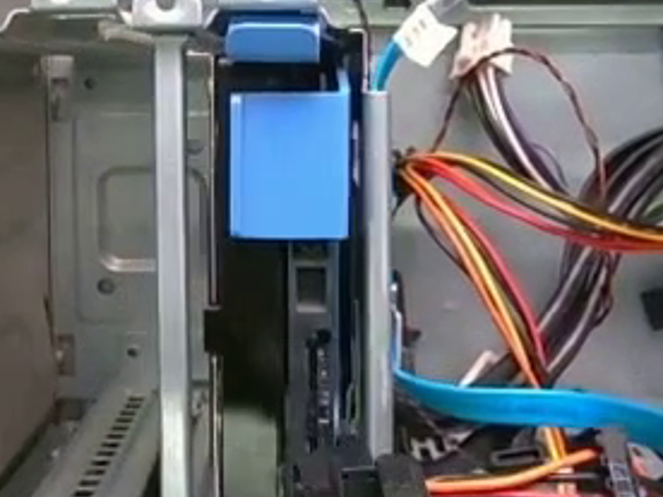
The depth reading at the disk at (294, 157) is 167 millimeters.
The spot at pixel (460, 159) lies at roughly 259 millimeters from the camera.
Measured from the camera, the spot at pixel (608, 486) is 175 millimeters away.
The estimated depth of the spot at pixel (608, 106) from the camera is 316 millimeters.
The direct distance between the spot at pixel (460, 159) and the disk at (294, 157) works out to 102 millimeters.
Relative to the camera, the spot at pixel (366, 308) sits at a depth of 182 millimeters.
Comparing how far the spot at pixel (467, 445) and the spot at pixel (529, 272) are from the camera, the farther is the spot at pixel (529, 272).
